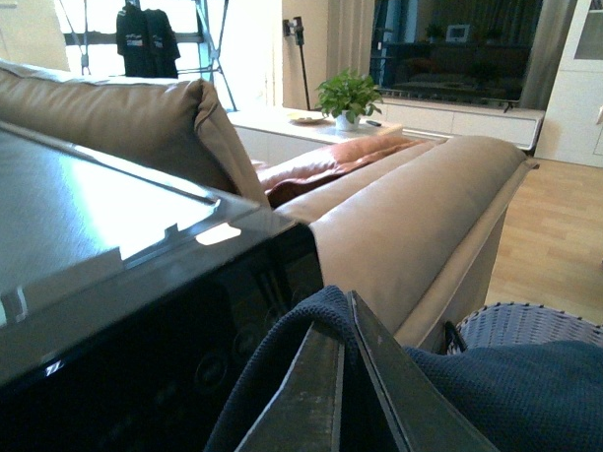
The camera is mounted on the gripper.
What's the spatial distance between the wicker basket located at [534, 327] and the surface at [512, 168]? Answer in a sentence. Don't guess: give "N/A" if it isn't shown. The segment joining the wicker basket located at [534, 327] and the surface at [512, 168] has a length of 37.6 cm.
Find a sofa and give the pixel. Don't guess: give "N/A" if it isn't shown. [416, 224]
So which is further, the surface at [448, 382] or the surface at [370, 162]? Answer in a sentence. Of the surface at [448, 382] and the surface at [370, 162], the one farther from the camera is the surface at [370, 162].
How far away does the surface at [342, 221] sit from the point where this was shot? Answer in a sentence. Relative to the camera, the surface at [342, 221] sits at a depth of 52.7 cm.
